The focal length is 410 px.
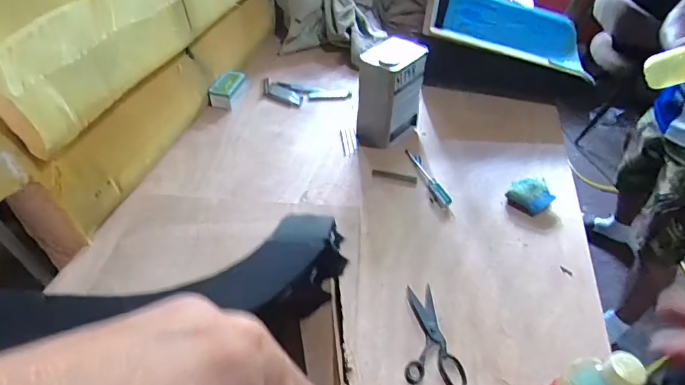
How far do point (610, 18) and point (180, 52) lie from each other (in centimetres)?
220.0

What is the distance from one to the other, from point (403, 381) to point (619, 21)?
2.244m

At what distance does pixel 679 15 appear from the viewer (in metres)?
1.081

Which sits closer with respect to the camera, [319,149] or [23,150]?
[23,150]

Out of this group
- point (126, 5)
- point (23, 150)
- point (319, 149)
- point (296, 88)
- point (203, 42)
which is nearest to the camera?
point (23, 150)

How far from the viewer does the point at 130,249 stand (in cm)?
83.9

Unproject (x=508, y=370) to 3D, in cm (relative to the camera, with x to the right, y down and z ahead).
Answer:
(27.8, 29.7, 68.2)

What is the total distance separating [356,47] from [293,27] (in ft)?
0.840

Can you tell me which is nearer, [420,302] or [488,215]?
[420,302]

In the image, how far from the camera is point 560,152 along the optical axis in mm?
1112

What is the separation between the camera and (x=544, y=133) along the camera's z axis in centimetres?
117.3

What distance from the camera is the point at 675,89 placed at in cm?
111.7

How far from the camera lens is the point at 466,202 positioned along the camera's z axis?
3.092ft

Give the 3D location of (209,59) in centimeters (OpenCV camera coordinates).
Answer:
(-40.2, -40.2, 124.0)

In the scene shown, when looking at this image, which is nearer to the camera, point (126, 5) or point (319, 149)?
point (126, 5)

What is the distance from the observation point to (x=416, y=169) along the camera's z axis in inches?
40.75

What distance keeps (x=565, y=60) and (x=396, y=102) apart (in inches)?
30.31

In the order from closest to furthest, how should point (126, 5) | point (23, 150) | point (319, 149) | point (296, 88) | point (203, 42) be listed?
point (23, 150)
point (126, 5)
point (319, 149)
point (203, 42)
point (296, 88)

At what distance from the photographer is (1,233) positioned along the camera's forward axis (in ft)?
4.764

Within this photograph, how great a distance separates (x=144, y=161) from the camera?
1006mm

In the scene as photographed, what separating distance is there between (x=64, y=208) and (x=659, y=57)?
1.280 meters

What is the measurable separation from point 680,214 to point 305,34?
51.45 inches

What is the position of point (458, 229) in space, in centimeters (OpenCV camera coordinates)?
(25.4, 8.1, 89.5)
